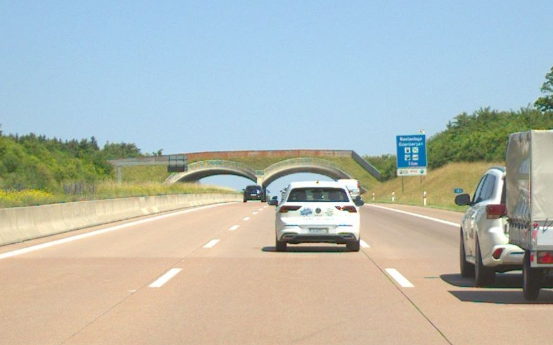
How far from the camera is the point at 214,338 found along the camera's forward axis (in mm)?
20354

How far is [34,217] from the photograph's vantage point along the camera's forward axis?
52.8 metres

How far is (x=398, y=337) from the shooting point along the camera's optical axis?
66.9ft

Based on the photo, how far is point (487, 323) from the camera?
22.5m

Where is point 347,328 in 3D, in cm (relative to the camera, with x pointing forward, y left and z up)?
(2205, -71, -155)

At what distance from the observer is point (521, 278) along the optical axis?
29105 millimetres

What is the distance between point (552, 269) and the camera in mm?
29251

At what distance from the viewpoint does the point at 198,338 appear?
2032cm

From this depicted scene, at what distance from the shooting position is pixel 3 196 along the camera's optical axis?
49257 mm

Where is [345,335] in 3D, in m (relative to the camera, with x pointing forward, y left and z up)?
(20.92, -0.66, -1.55)

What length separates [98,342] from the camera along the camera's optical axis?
787 inches
